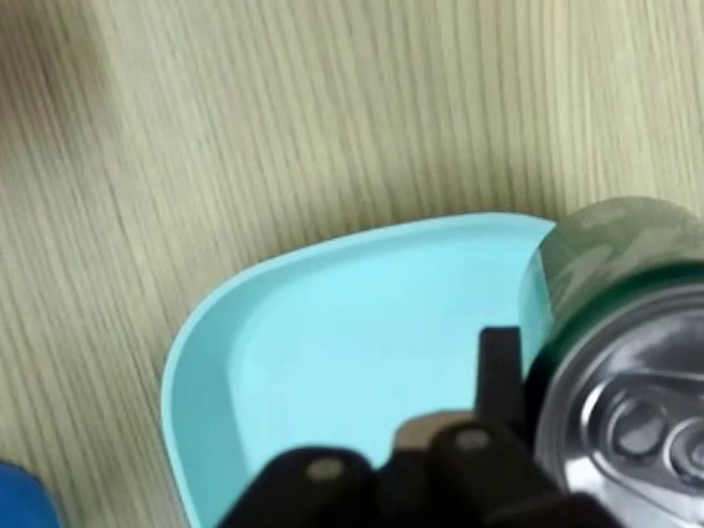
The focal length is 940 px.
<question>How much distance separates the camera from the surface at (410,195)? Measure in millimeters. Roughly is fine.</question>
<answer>About 347 millimetres.</answer>
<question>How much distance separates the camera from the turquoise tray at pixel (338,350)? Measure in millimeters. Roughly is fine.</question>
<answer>About 362 millimetres.</answer>
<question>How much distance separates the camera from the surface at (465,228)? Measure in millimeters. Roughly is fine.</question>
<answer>About 325 millimetres.</answer>
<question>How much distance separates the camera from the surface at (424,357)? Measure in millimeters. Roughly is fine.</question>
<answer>About 357 millimetres.</answer>
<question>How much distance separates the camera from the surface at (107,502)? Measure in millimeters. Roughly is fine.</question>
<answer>About 400 millimetres.</answer>
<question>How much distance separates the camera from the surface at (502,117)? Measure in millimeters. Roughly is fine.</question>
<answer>About 332 millimetres.</answer>
